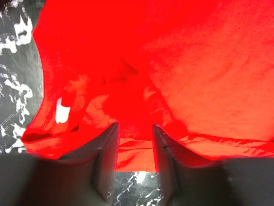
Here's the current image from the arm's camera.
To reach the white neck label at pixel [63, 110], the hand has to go left.
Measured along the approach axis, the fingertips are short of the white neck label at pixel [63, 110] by 45mm.
